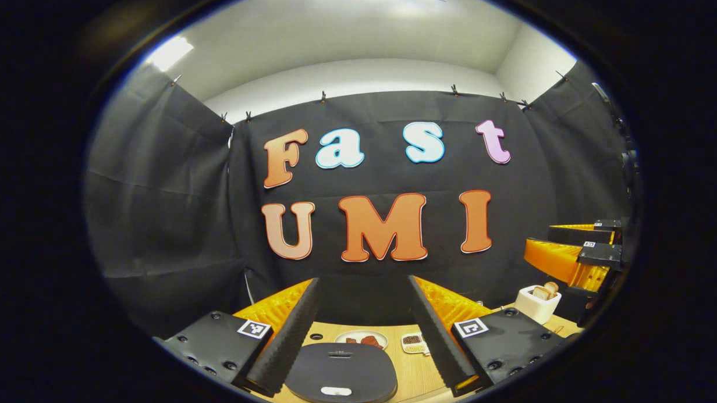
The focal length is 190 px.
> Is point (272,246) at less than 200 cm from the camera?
yes
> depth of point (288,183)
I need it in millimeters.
~890 mm
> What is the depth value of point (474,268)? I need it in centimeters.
~63.4 cm
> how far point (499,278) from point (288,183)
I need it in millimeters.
~1149 mm
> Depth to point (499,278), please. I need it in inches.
~23.3 in
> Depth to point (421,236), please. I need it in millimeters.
~704 mm
